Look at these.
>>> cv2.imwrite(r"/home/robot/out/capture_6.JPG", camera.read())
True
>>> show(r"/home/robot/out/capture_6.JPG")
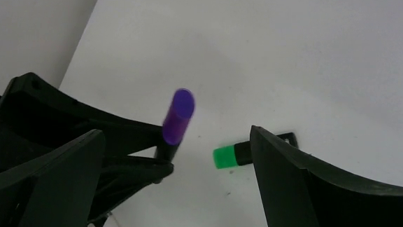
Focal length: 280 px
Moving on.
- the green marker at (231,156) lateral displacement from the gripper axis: 6.0 cm right
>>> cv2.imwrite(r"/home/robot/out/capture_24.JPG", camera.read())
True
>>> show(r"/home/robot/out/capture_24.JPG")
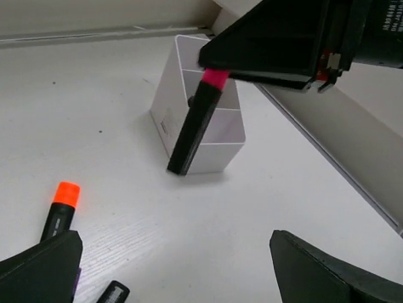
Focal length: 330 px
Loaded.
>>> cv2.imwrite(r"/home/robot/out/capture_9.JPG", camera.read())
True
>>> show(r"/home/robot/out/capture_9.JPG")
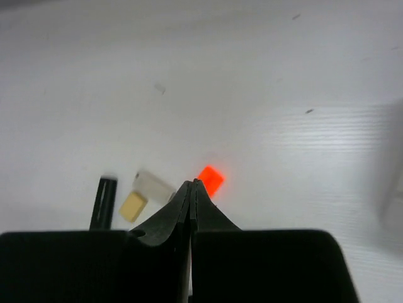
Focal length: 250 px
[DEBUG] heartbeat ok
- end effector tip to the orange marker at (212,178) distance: 12.9 cm
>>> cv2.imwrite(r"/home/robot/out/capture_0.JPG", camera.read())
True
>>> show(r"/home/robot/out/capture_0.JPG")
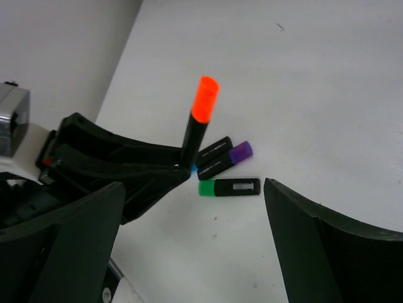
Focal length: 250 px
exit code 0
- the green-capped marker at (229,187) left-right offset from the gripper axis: 4.6 cm right
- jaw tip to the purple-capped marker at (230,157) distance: 24.0 cm
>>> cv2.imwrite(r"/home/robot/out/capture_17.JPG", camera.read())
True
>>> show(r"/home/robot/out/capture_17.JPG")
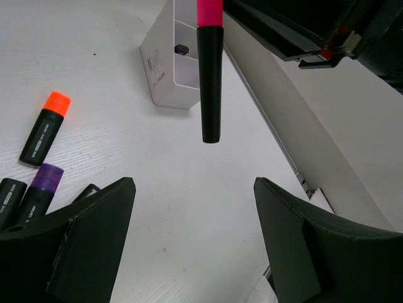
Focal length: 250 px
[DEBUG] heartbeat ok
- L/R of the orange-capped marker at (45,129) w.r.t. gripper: left
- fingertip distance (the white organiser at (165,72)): 32.2 cm
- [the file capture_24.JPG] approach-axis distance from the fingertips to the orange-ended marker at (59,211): 14.7 cm
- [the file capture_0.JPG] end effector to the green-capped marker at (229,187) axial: 12.0 cm
